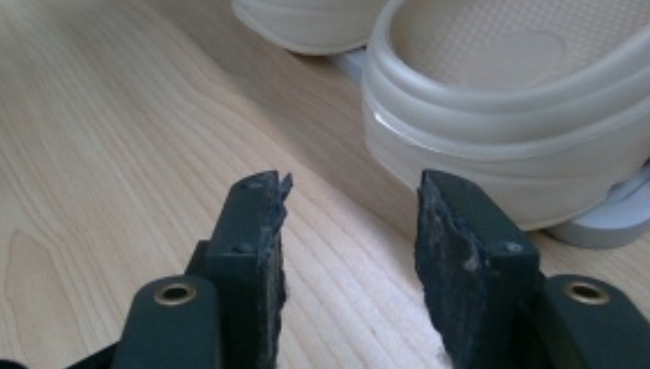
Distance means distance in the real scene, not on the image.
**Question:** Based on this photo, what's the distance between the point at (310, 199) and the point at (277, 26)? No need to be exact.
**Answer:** approx. 3 inches

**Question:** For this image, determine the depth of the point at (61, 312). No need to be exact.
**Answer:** approx. 8 inches

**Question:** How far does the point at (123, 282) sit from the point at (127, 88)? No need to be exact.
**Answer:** approx. 5 inches

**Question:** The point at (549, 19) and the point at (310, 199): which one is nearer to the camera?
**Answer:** the point at (549, 19)

